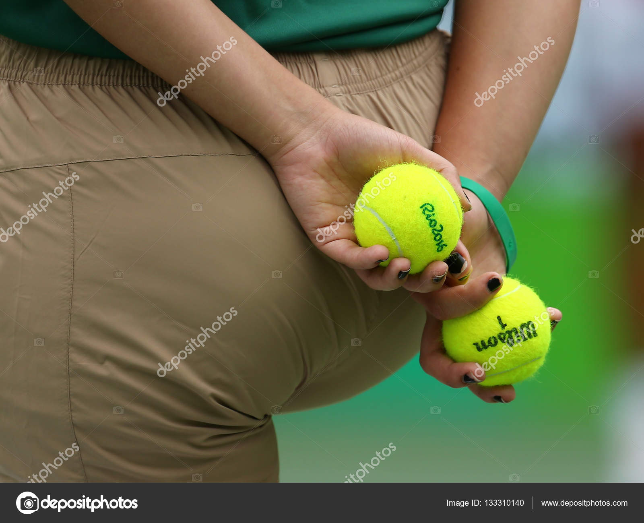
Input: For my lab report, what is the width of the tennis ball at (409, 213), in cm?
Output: 6.3 centimetres
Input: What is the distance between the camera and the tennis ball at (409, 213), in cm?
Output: 52.8 centimetres
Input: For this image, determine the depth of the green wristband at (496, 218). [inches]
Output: 23.2 inches
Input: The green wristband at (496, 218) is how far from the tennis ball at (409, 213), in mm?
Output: 88 millimetres
